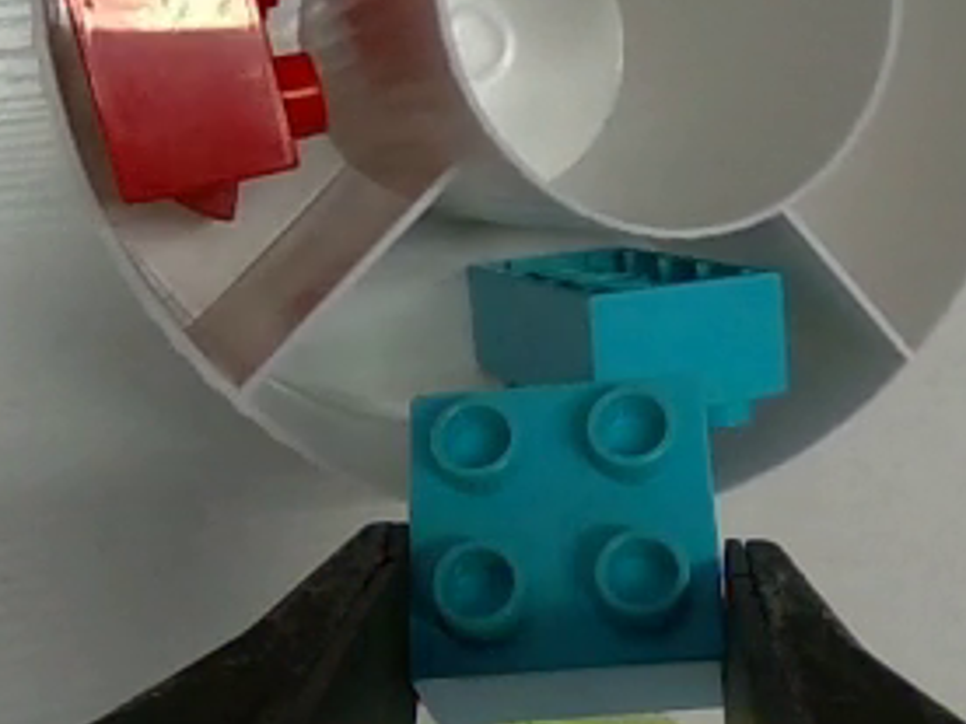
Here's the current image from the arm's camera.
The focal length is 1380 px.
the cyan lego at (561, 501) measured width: 1.2 inches
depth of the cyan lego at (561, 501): 5.5 inches
